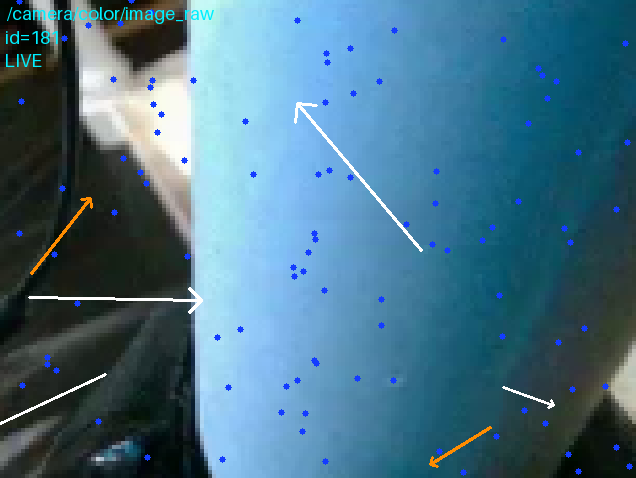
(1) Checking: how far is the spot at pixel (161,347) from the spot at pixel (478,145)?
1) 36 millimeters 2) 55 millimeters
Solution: 2) 55 millimeters
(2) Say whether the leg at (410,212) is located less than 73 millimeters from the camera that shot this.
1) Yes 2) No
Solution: 1) Yes
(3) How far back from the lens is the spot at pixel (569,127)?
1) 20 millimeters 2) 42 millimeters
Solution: 2) 42 millimeters
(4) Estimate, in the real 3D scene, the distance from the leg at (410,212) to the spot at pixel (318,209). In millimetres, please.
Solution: 7 millimeters
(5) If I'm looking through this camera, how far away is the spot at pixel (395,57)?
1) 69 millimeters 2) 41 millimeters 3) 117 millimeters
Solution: 2) 41 millimeters
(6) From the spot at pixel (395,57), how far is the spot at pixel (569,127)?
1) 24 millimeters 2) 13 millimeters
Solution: 2) 13 millimeters
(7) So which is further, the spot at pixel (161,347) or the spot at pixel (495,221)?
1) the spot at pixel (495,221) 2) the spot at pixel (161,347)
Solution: 2) the spot at pixel (161,347)
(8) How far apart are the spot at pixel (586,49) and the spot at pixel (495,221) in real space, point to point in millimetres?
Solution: 13 millimeters
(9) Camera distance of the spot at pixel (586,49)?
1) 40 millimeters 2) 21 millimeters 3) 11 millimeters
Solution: 1) 40 millimeters
